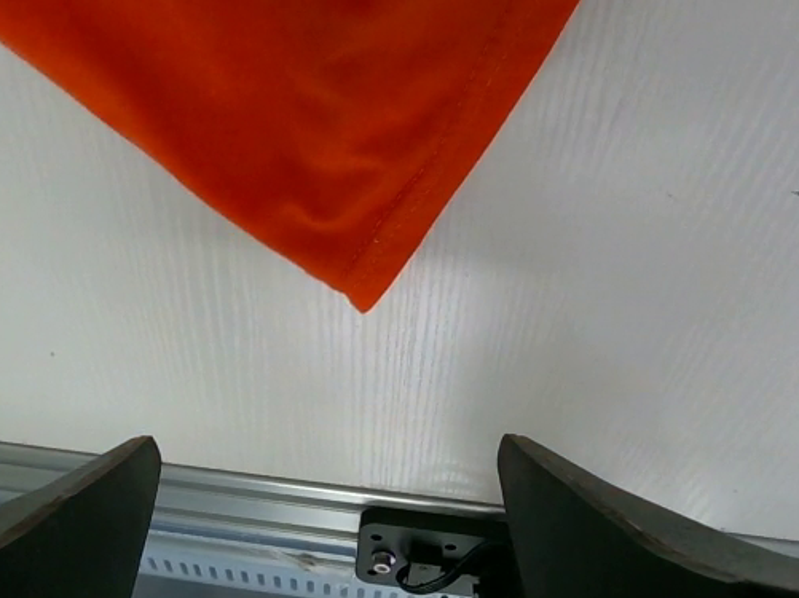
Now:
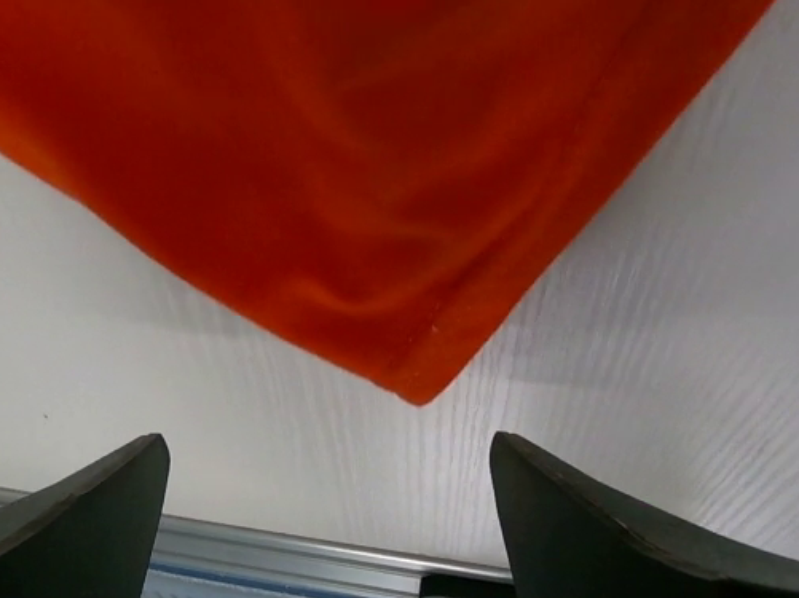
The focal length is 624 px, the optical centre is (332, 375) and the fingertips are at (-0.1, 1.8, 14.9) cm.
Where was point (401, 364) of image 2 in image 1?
[351, 270]
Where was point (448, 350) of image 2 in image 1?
[385, 259]
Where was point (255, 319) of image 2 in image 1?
[254, 234]
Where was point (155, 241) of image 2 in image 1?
[187, 173]
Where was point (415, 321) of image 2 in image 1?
[363, 235]
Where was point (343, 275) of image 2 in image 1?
[316, 199]
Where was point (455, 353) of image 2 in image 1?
[390, 263]
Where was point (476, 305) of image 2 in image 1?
[403, 224]
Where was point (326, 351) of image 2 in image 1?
[300, 260]
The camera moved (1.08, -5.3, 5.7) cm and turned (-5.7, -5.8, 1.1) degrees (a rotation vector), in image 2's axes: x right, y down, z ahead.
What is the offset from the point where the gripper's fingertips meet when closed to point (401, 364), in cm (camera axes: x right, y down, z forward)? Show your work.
Match in image 1: (351, 270)
Lens distortion: small
Without the rotation = (351, 270) rotated by (5.7, 5.8, -1.1) degrees = (413, 203)
Disparity in y = 203 - 364 = -161 px
Pixels from centre = 203 - 375 = -172 px
Depth = (focal length * move down - pixels from centre * move ahead) / disparity = (624 * (-5.3) - (-172) * 5.7) / (-161) = (-3307.2 - (-980.4)) / (-161) = -2326.8 / (-161) = 14.5 cm
Right of the camera = (x - centre x) * depth / focal length = (401 - 332) * 14.5 / 624 = 1.6 cm
Down from the camera = (y - centre y) * depth / focal length = (364 - 375) * 14.5 / 624 = -0.3 cm
Offset = (right, down, depth) - fingertips = (1.6, -0.3, 14.5) - (-0.1, 1.8, 14.9) = (1.7, -2.1, -0.4) cm
Between the fingers? maybe
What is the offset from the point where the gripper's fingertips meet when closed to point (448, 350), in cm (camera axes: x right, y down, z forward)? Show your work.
Match in image 1: (385, 259)
Lens distortion: small
Without the rotation = (385, 259) rotated by (5.7, 5.8, -1.1) degrees = (449, 190)
Disparity in y = 190 - 350 = -160 px
Pixels from centre = 190 - 375 = -185 px
Depth = (focal length * move down - pixels from centre * move ahead) / disparity = (624 * (-5.3) - (-185) * 5.7) / (-160) = (-3307.2 - (-1054.5)) / (-160) = -2252.7 / (-160) = 14.1 cm
Right of the camera = (x - centre x) * depth / focal length = (448 - 332) * 14.1 / 624 = 2.6 cm
Down from the camera = (y - centre y) * depth / focal length = (350 - 375) * 14.1 / 624 = -0.6 cm
Offset = (right, down, depth) - fingertips = (2.6, -0.6, 14.1) - (-0.1, 1.8, 14.9) = (2.7, -2.4, -0.8) cm
Between the fingers? no
